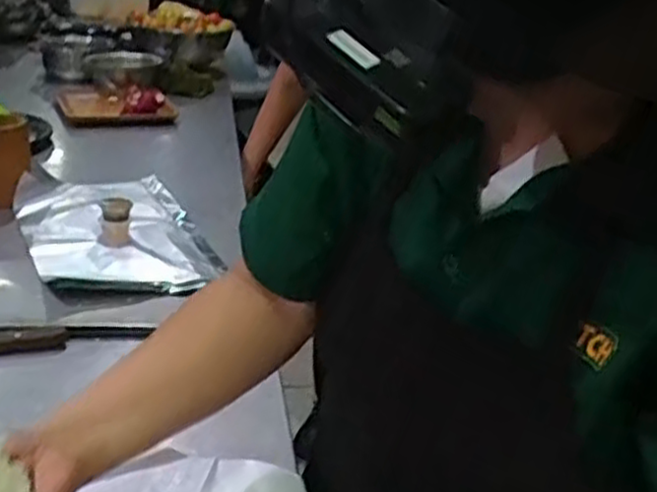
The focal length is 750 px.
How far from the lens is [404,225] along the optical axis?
54.6 centimetres

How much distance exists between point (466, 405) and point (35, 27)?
2490mm

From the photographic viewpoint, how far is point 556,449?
0.499m

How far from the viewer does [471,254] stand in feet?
1.662

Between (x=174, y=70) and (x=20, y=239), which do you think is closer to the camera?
(x=20, y=239)

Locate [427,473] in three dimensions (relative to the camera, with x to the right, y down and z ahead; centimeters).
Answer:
(7.5, 17.3, 57.0)

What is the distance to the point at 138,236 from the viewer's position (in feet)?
3.730

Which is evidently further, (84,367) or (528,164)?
(84,367)

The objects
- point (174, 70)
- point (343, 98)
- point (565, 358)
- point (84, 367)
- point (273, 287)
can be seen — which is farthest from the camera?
point (174, 70)

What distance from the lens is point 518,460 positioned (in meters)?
0.516

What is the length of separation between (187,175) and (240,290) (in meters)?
1.190

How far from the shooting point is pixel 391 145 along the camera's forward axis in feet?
1.717

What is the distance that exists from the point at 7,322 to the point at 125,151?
0.960 meters

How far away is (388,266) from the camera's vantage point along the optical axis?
0.566 meters

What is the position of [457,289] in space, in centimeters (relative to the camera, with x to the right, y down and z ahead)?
(8.8, 3.0, 51.2)

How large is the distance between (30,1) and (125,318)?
211.5 centimetres

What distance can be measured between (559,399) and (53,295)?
687 millimetres

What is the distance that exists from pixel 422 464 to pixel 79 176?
1.546 m

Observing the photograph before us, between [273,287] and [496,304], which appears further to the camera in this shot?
[273,287]

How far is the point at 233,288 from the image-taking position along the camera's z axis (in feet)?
2.176

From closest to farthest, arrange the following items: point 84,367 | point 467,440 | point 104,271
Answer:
point 467,440, point 84,367, point 104,271

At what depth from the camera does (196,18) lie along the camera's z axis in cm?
210.5

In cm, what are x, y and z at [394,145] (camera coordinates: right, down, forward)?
(4.5, -6.9, 51.8)
